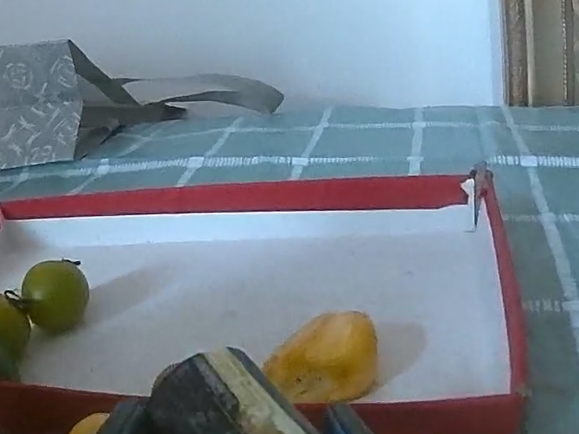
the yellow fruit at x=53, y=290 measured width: 3.4 cm.
